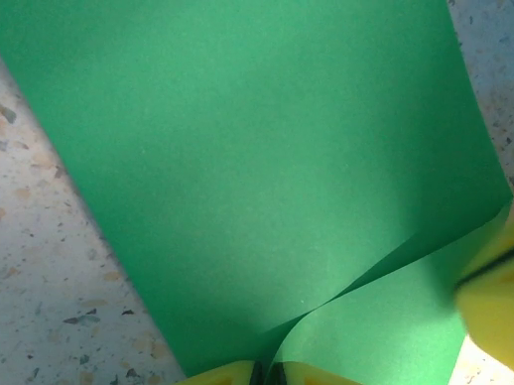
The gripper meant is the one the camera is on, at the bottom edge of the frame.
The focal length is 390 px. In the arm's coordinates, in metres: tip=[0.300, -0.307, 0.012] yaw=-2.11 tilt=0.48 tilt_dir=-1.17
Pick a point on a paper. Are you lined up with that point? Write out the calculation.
Paper: pixel (266, 154)
Where the gripper would land: (268, 379)
Error right in the picture: about 0.000 m
Error up in the picture: about 0.052 m
Picture right, in the arm's axes = (cos(yaw), sin(yaw)) = (cos(-2.11), sin(-2.11)) = (-0.513, -0.858)
Picture up, in the arm's axes = (-sin(yaw), cos(yaw)) = (0.858, -0.513)
Move = error right * picture right + error up * picture up = 0.000 * (-0.513, -0.858) + 0.052 * (0.858, -0.513) = (0.045, -0.027) m
Goal = tip + move = (0.300, -0.307) + (0.045, -0.027) = (0.345, -0.334) m
Distance to move = sqrt(0.045^2 + (-0.027)^2) = 0.052 m
Lined up (within 0.02 m)? 0.052 >= 0.02, so no
